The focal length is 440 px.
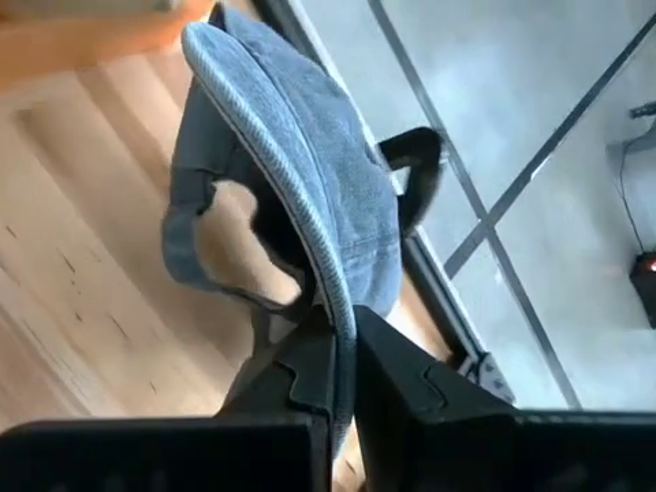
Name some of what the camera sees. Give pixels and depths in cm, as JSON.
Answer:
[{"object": "blue-grey denim hat", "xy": [294, 178], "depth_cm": 8.9}]

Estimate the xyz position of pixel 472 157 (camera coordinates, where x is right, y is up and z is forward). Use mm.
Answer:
(605, 373, 1906)

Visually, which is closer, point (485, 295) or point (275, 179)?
point (275, 179)

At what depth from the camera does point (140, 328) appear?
0.832 feet

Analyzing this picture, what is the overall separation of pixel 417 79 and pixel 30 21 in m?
1.721

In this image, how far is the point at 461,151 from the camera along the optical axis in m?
1.863

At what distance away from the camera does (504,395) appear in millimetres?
412

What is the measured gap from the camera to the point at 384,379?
0.235 feet

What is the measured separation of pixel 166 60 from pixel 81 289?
155 mm

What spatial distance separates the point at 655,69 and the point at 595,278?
202.1 cm

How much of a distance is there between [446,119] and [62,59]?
1761 mm

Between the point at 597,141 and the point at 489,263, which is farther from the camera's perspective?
the point at 597,141

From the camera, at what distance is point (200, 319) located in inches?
10.92

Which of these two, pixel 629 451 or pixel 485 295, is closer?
pixel 629 451

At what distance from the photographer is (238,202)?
303 mm

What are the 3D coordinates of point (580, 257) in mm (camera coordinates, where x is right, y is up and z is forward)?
(1300, -60, 2359)

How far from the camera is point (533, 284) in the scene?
6.747ft

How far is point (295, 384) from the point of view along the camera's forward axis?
0.066 m
